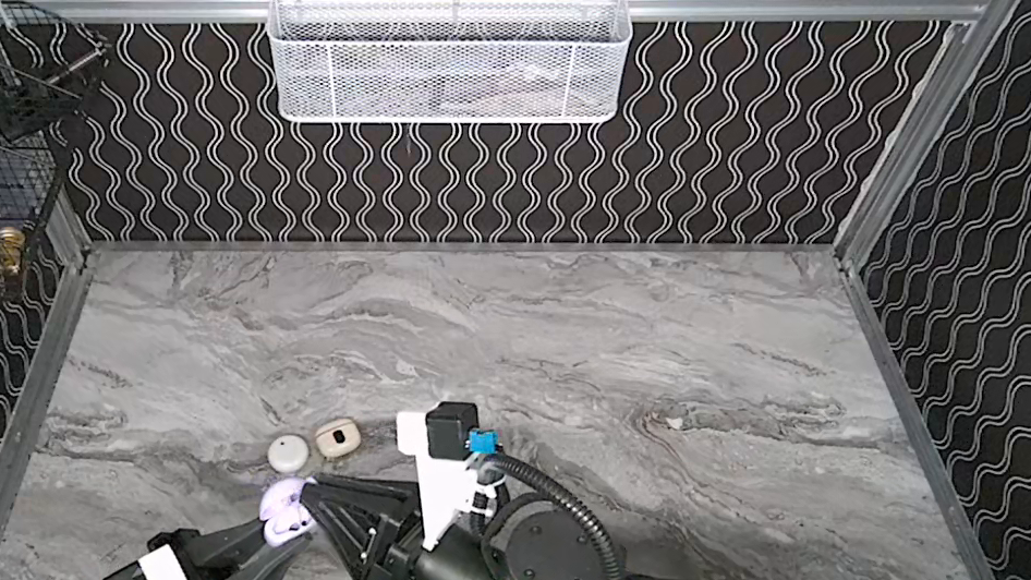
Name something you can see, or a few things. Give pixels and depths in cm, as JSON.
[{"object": "brass object in basket", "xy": [9, 238], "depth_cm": 83.4}]
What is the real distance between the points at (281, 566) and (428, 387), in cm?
48.3
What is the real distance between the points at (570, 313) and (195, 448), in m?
0.541
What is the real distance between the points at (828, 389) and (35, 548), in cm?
100.8
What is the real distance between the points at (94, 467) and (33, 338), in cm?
27.0
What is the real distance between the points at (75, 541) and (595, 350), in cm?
70.0
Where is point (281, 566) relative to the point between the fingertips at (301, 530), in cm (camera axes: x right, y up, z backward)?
-1.6, -2.9, -0.6
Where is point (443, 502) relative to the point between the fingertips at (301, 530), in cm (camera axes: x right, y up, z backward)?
10.4, 3.9, 8.5
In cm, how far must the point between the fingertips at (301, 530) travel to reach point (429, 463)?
14.6
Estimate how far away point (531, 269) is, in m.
1.204
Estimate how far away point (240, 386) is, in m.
1.075
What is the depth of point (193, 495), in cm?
97.1
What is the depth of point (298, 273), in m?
1.204
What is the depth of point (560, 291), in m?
1.179
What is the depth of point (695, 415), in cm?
104.7
